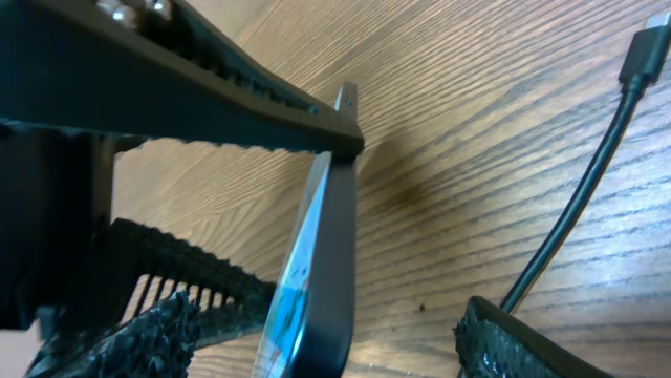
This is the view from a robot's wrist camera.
Tell me how far into the scene the spot at pixel 421,50 sits, measured from the camera. Report lengths in cm. Answer in JSON.
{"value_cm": 22.2}
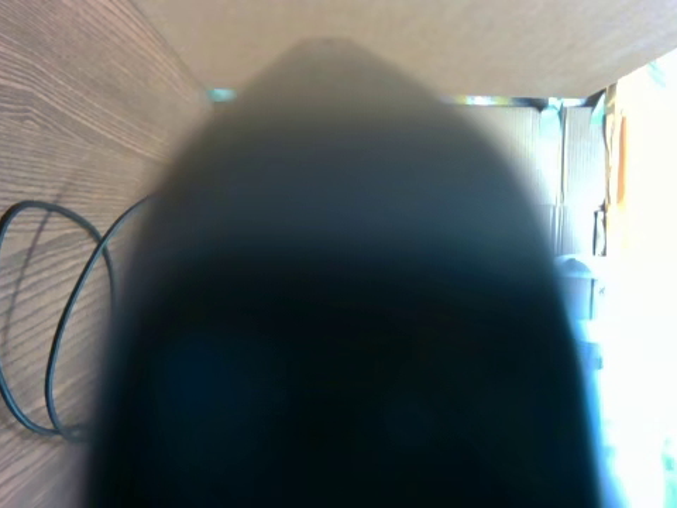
Tell me how far into the scene the spot at pixel 55,208 sits, measured from the camera. Report lengths in cm. Answer in JSON.
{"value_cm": 35.1}
